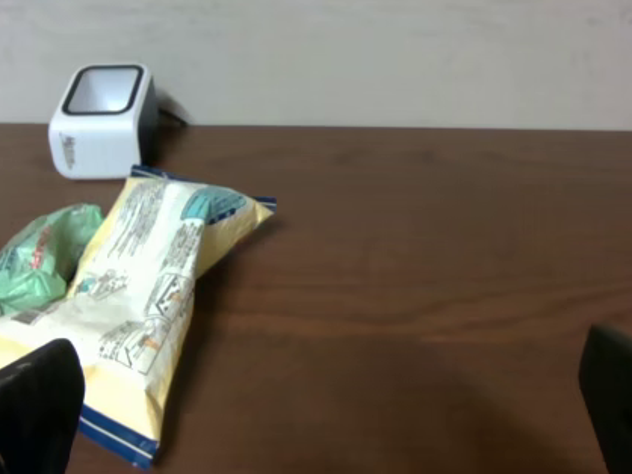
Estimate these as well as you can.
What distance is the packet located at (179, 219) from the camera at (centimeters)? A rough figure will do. Approximately 33cm.
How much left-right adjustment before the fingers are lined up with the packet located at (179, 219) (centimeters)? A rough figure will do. 10cm left, roughly.
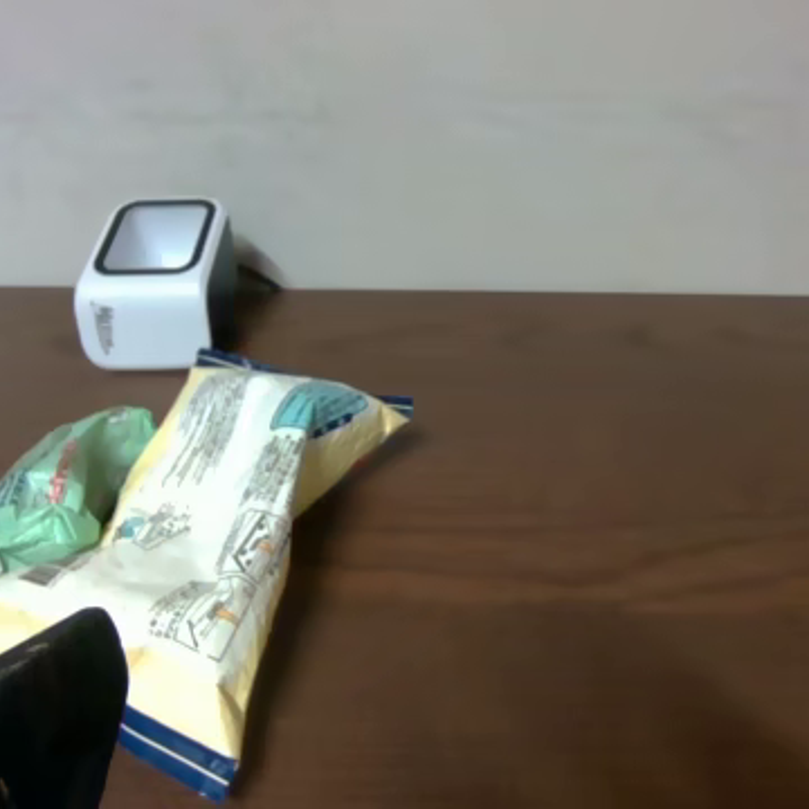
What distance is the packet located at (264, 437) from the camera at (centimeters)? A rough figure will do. Approximately 33cm.
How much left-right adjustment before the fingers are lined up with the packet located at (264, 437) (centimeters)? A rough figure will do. 10cm left, roughly.
